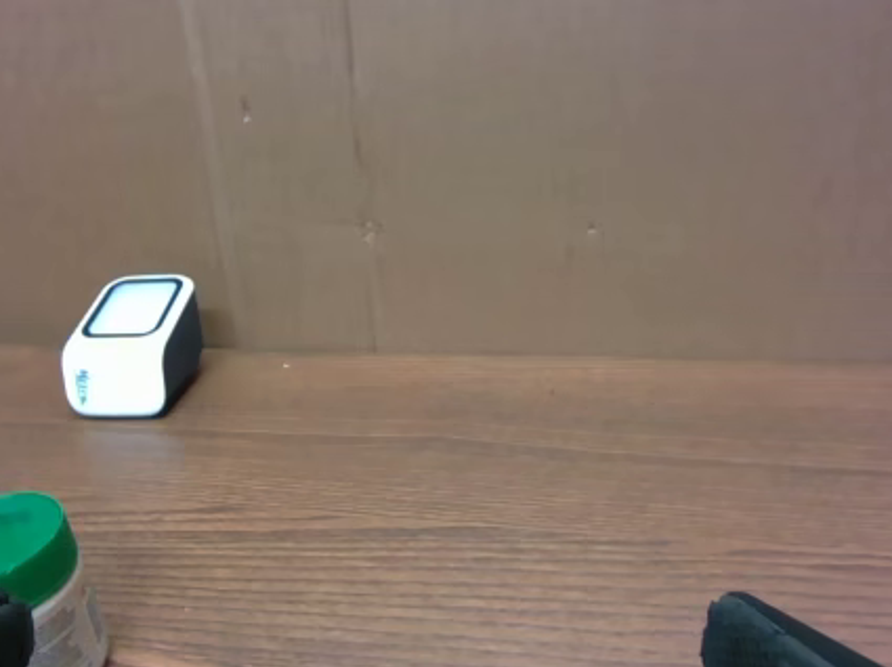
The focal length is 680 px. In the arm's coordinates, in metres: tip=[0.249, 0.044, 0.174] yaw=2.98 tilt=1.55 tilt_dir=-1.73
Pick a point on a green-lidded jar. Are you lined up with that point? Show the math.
Green-lidded jar: pixel (1, 546)
Going straight down, the gripper lands: below the picture
Error right in the picture ≈ -0.169 m
Error up in the picture ≈ 0.154 m
Picture right, in the arm's axes = (cos(yaw), sin(yaw)) = (cos(2.98), sin(2.98)) = (-0.987, 0.161)
Picture up, in the arm's axes = (-sin(yaw), cos(yaw)) = (-0.161, -0.987)
Move = error right * picture right + error up * picture up = -0.169 * (-0.987, 0.161) + 0.154 * (-0.161, -0.987) = (0.142, -0.179) m
Target = tip + move = (0.249, 0.044) + (0.142, -0.179) = (0.391, -0.135) m
Length of the move = sqrt(0.142^2 + (-0.179)^2) = 0.228 m
Lined up (within 0.02 m)? 0.228 >= 0.02, so no
